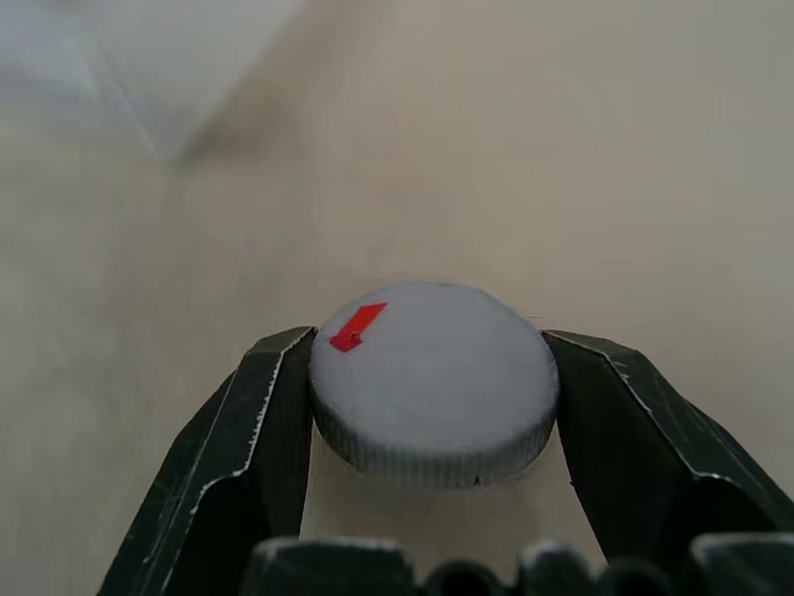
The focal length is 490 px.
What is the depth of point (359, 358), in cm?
8.8
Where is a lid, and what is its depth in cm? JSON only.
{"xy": [431, 379], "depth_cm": 8.4}
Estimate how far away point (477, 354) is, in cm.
8.8
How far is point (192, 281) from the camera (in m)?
0.13
